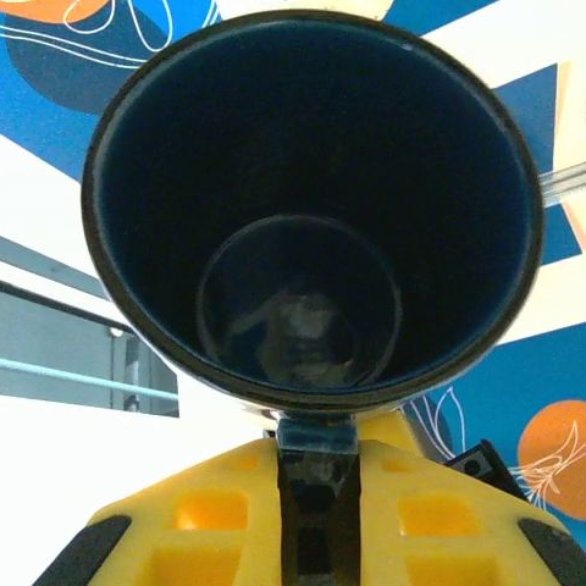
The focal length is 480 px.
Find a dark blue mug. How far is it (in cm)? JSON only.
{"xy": [314, 208], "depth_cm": 15.0}
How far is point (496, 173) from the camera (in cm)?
10.1
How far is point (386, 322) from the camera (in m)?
0.147
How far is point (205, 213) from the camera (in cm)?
13.3
